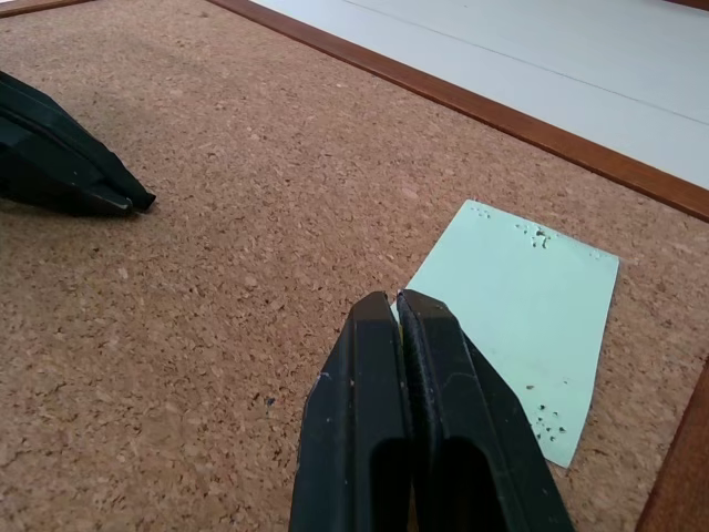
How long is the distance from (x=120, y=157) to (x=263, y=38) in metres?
0.126

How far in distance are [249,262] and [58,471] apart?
2.56 inches

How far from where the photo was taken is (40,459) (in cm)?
8.7

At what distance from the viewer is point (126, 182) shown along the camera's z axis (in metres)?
0.134

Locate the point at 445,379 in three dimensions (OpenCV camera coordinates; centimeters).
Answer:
(1.5, 1.7, 6.7)

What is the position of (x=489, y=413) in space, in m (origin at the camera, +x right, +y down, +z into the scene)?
(0.020, 0.021, 0.062)

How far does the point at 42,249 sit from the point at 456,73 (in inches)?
8.69

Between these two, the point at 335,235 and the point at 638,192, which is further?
the point at 638,192

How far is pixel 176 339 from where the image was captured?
107 mm

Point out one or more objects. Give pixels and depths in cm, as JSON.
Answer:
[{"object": "green note", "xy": [530, 321], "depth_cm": 11.5}]

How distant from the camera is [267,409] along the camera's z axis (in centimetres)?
9.6

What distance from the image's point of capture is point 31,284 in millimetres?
117

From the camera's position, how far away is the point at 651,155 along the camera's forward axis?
197 millimetres

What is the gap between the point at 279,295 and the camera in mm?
118

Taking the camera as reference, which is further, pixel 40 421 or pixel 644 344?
pixel 644 344

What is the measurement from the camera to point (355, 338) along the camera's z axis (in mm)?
77

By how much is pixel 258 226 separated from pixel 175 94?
0.099m

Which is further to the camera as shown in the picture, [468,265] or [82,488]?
[468,265]
